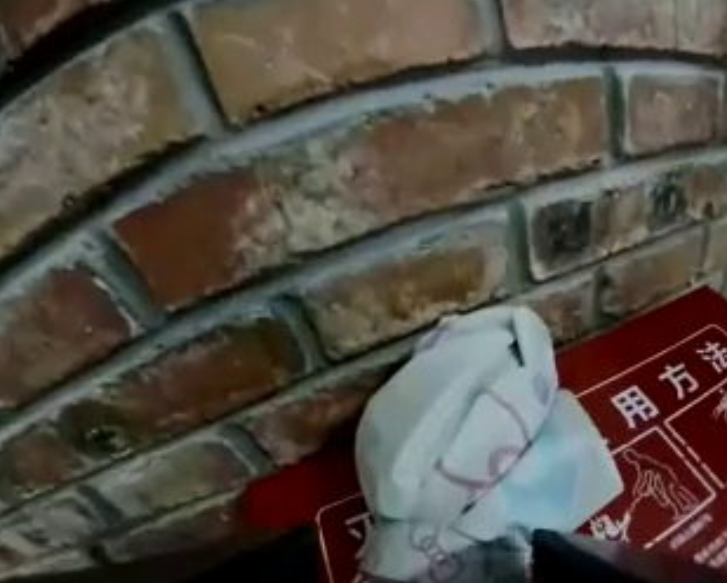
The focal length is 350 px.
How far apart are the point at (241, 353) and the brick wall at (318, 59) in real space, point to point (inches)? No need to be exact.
Approximately 5 in
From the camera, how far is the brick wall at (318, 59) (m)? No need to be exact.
Approximately 0.13 m
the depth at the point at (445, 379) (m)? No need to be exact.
Approximately 0.13 m
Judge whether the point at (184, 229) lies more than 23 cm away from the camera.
No
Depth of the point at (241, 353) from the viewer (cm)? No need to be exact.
Approximately 17 cm
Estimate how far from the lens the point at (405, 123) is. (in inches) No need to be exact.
Approximately 6 in
